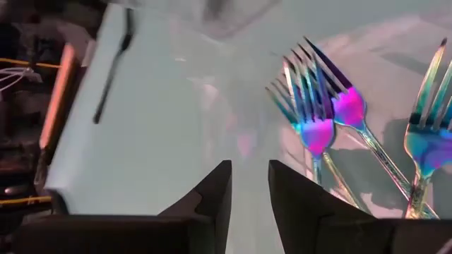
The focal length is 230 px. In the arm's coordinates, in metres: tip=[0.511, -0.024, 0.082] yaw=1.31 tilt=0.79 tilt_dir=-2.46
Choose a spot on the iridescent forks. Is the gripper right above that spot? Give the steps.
Iridescent forks: pixel (321, 120)
Spot straight below the gripper: (309, 161)
Error right in the image ~ 0.012 m
Error up in the image ~ 0.029 m
Image right, in the arm's axes = (cos(yaw), sin(yaw)) = (cos(1.31), sin(1.31)) = (0.258, 0.966)
Image up, in the arm's axes = (-sin(yaw), cos(yaw)) = (-0.966, 0.258)
Move = error right * image right + error up * image up = 0.012 * (0.258, 0.966) + 0.029 * (-0.966, 0.258) = (-0.025, 0.019) m
Goal = tip + move = (0.511, -0.024) + (-0.025, 0.019) = (0.486, -0.005) m
Length of the move = sqrt((-0.025)**2 + 0.019**2) = 0.031 m
Lined up (within 0.02 m)? 0.031 >= 0.02, so no
